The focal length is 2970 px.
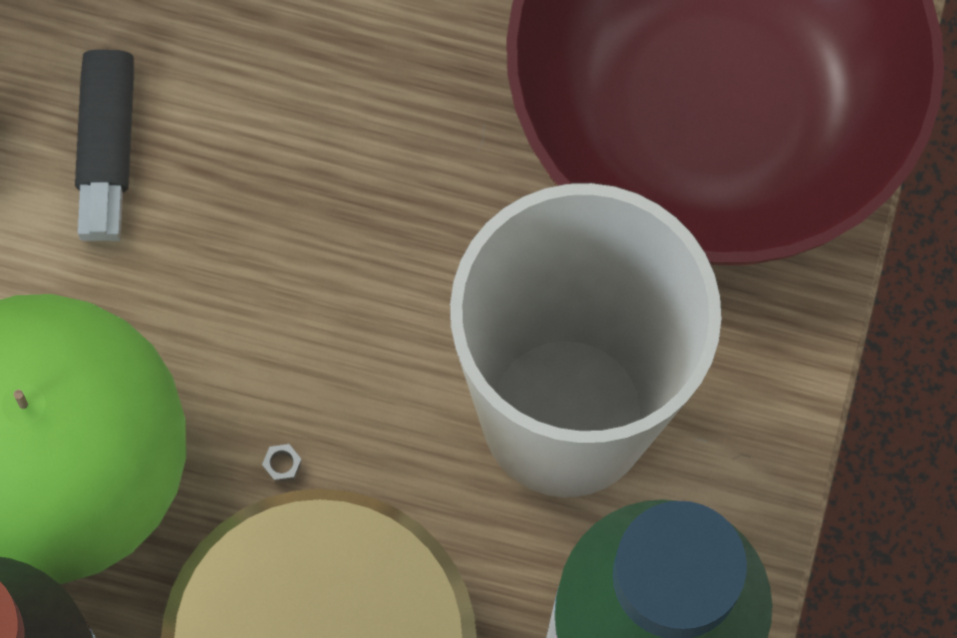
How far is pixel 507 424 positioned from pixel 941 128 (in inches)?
36.32

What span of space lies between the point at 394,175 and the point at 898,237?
2.578 feet

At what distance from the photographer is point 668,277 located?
0.78 meters

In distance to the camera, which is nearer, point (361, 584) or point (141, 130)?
point (361, 584)

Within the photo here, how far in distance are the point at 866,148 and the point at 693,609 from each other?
226 mm

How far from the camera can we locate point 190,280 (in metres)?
0.86

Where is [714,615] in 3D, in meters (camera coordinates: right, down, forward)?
(0.054, 0.068, 0.678)

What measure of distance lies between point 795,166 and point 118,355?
0.697 feet

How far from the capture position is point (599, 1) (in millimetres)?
876

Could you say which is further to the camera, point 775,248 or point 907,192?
point 907,192

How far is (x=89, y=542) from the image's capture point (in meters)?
0.78

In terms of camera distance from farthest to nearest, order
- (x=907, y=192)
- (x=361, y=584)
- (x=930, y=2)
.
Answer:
(x=907, y=192), (x=930, y=2), (x=361, y=584)

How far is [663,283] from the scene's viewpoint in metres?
0.79

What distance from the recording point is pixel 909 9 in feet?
2.82

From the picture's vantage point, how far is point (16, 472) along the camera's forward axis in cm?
76.9

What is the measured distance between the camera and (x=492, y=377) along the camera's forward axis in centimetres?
83.5

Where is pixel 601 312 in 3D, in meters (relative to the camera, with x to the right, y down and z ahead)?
(0.034, -0.002, 0.828)
